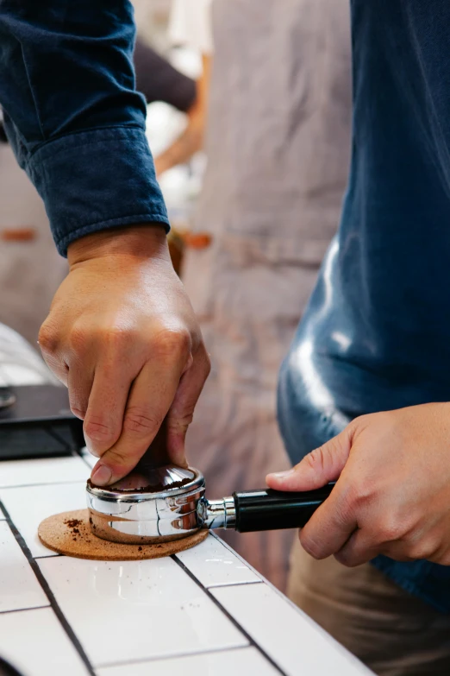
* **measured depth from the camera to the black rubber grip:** 74.0 cm
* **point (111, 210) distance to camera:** 77.5 cm
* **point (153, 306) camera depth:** 73.9 cm
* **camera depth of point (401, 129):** 92.9 cm
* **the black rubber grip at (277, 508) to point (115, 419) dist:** 11.5 cm
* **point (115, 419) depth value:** 73.2 cm
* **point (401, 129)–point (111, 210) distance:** 27.3 cm
